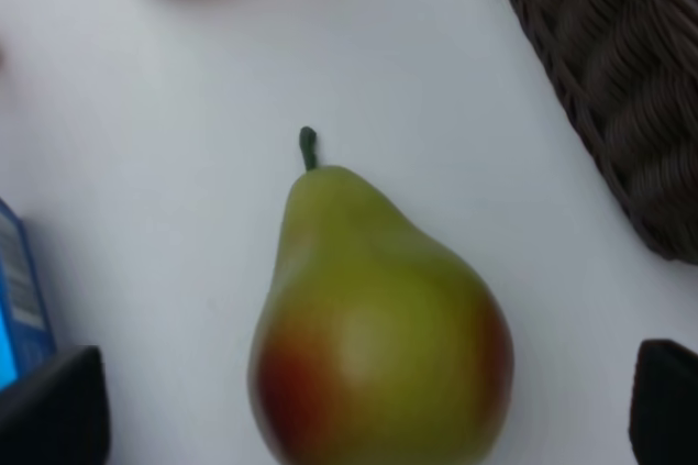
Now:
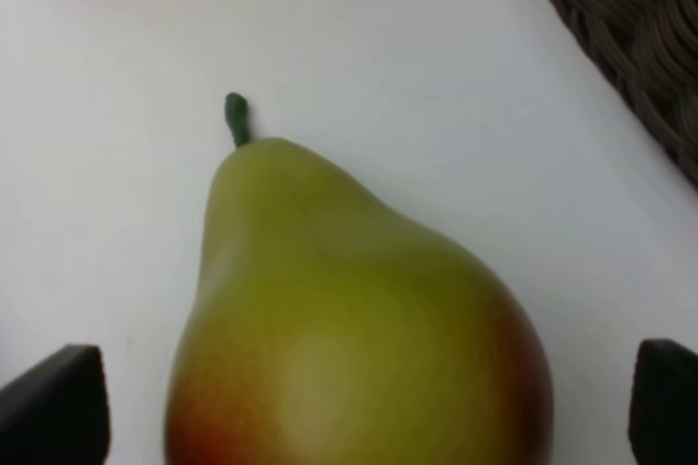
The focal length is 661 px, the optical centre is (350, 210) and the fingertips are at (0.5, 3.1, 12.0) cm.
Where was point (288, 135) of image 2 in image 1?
[346, 164]
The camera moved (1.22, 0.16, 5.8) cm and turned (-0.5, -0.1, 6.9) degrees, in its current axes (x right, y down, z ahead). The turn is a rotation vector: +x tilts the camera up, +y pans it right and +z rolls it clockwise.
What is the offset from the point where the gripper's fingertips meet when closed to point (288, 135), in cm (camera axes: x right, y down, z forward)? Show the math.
Match in image 1: (346, 164)
Lens distortion: small
Corrected for the turn = (346, 164) rotated by (0.5, 0.1, -6.9) degrees = (341, 159)
Parallax in x = 341 - 288 = 53 px
Pixels from centre = 341 - 350 = -9 px
Depth = (focal length * move right - pixels from centre * move ahead) / parallax = (661 * 1.22 - (-9) * 5.8) / 53 = (806.42 - (-52.2)) / 53 = 858.62 / 53 = 16.2 cm
Right of the camera = (x - centre x) * depth / focal length = (288 - 350) * 16.2 / 661 = -1.5 cm
Down from the camera = (y - centre y) * depth / focal length = (135 - 210) * 16.2 / 661 = -1.8 cm
Offset = (right, down, depth) - fingertips = (-1.5, -1.8, 16.2) - (0.5, 3.1, 12.0) = (-2.0, -4.9, 4.2) cm
If I closed now, would that point be between the fingertips? no
